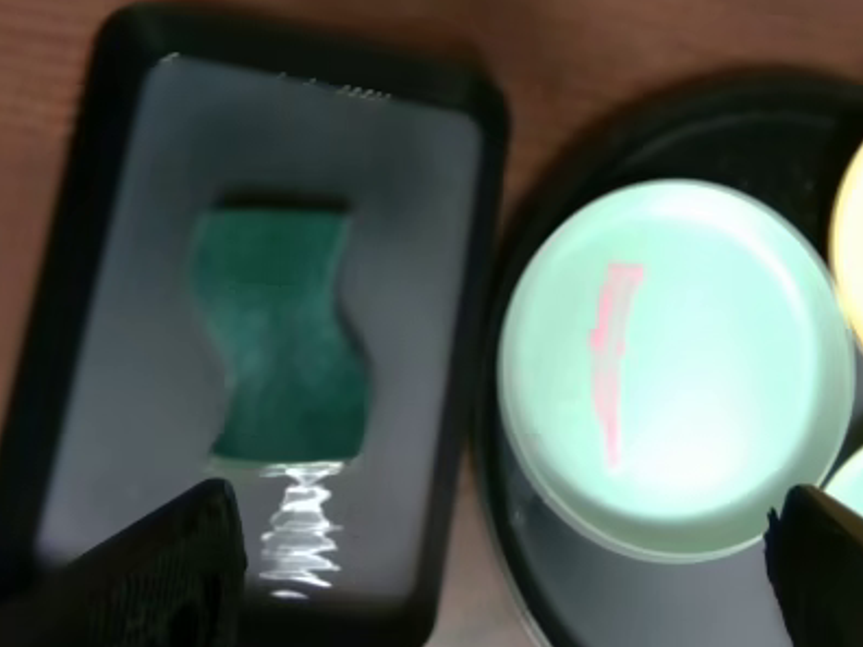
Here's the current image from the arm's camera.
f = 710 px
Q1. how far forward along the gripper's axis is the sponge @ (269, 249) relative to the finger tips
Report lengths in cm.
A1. 21.6

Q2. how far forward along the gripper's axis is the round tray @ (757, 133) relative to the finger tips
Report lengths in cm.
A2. 31.8

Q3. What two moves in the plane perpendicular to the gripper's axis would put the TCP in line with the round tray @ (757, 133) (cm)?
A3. right 13.9 and down 3.4

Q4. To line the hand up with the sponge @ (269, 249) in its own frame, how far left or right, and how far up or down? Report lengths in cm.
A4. left 10.7 and down 5.9

